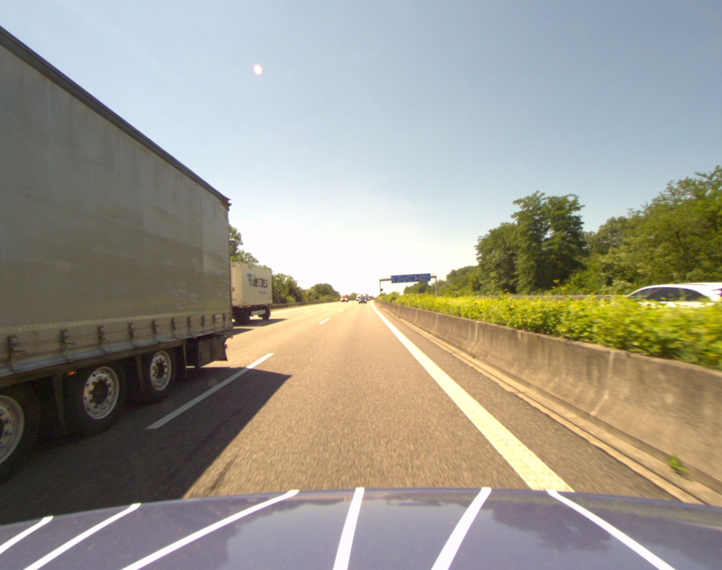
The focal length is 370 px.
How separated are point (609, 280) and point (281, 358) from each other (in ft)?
140

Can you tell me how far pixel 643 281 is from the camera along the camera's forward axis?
41084 millimetres

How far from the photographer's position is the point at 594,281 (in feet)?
136

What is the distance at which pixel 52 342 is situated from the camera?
3.61 metres

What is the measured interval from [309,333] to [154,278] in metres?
11.6

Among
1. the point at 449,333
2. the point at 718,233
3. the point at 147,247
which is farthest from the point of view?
the point at 718,233

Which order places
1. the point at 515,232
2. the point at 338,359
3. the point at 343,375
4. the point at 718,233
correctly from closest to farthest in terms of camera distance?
1. the point at 343,375
2. the point at 338,359
3. the point at 718,233
4. the point at 515,232

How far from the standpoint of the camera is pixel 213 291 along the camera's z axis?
25.0ft

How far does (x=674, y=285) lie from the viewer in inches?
1332

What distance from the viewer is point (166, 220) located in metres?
5.93

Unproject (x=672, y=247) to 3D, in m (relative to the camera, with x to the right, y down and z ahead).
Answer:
(27.49, -3.19, 33.19)

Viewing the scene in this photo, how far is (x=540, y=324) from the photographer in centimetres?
609

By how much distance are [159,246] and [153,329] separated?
1.26 metres

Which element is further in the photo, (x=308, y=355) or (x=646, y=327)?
(x=308, y=355)

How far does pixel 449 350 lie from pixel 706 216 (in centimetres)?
3789

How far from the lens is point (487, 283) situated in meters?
76.1

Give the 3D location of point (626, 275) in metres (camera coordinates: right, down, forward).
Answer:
(28.73, -0.93, 40.68)

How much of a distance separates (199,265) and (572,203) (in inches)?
2247

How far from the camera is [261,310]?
27.5 meters

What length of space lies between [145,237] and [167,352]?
175 cm

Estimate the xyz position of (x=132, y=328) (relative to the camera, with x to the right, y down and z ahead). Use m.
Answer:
(-2.97, 0.58, 4.82)

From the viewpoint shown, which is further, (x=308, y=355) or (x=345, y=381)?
(x=308, y=355)
